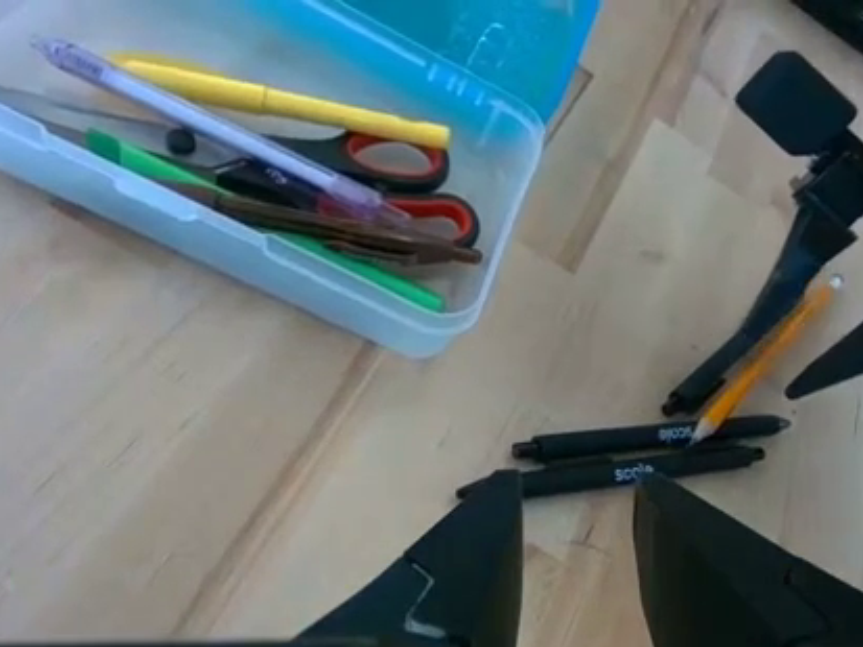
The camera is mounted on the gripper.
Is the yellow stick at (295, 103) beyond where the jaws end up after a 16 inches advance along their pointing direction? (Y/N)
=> N
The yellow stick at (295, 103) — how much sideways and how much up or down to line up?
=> Move 3.8 inches left and 2.7 inches up.
